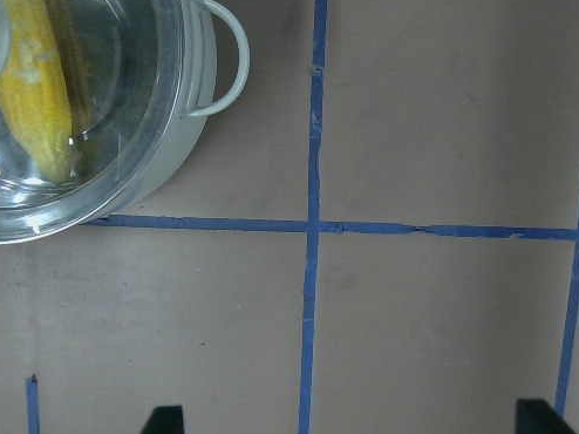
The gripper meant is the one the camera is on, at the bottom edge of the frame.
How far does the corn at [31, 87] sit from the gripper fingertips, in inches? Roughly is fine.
12
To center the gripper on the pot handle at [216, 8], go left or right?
left
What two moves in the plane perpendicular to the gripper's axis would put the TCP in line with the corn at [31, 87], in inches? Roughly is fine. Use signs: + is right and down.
-8, -5
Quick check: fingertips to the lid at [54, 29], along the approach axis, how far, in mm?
232
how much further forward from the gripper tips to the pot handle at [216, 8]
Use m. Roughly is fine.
0.18
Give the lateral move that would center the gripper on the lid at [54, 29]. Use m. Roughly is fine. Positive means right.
-0.19
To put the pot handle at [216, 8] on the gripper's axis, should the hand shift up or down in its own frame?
up
